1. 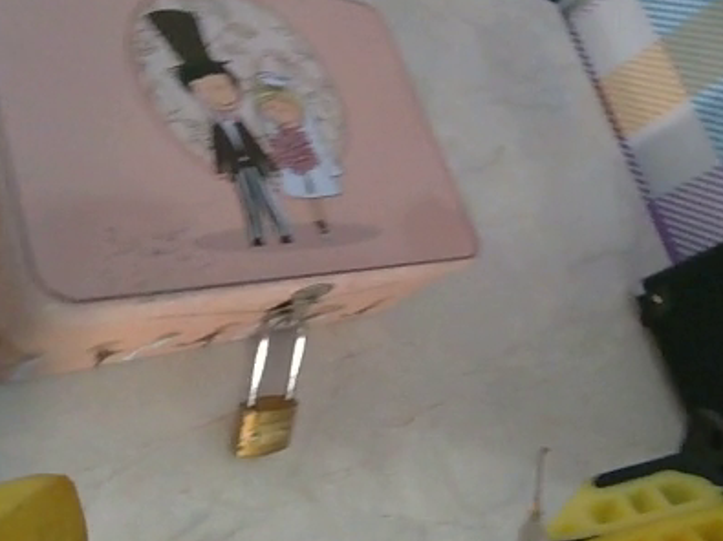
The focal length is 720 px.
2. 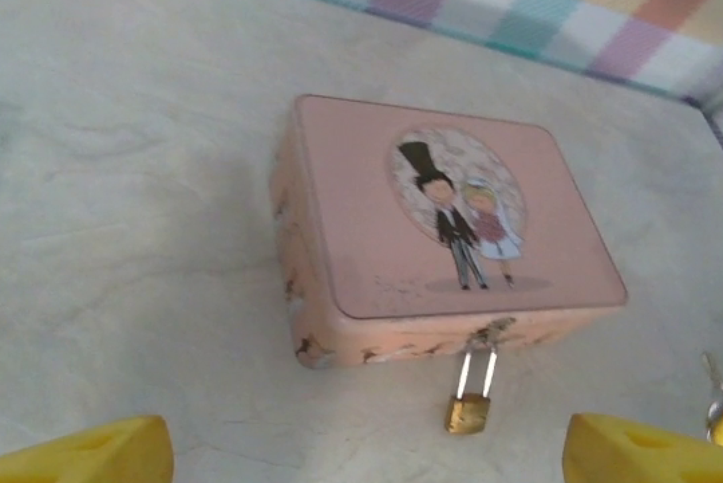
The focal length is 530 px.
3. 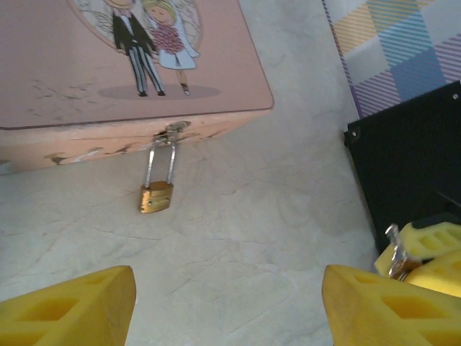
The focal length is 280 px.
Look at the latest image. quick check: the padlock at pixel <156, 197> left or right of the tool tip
Left
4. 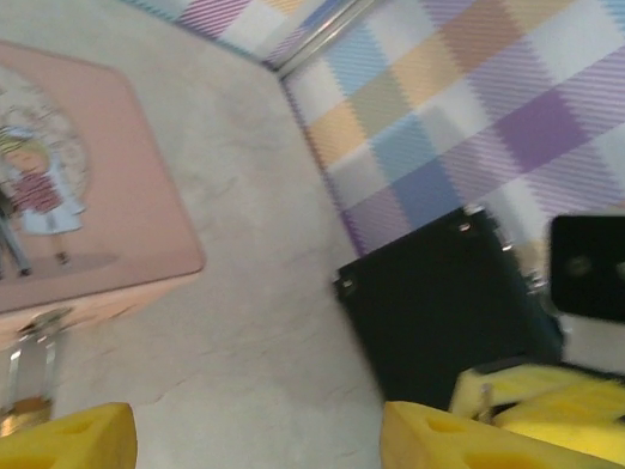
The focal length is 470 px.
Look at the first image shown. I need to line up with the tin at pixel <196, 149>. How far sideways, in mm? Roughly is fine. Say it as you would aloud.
Eighty-nine millimetres left
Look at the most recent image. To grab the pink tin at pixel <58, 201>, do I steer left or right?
Left
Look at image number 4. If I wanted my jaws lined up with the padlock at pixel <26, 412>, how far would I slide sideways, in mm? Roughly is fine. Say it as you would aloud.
One hundred thirty millimetres left
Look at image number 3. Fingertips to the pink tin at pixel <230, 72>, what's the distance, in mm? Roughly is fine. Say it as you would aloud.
Two hundred eleven millimetres
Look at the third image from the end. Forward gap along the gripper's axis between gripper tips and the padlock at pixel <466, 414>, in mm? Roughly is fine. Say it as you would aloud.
Two hundred twelve millimetres
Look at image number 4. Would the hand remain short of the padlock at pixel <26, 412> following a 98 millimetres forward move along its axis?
Yes
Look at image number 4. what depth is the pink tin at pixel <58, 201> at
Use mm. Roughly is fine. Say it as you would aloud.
Two hundred seventy-one millimetres
